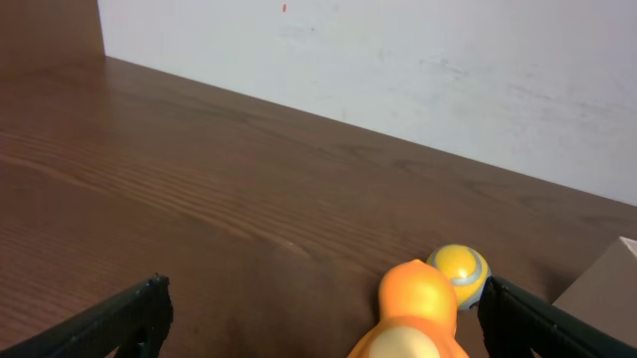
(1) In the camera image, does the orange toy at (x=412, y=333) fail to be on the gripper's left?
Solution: yes
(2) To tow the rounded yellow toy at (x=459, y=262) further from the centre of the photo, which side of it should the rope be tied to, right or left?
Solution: right
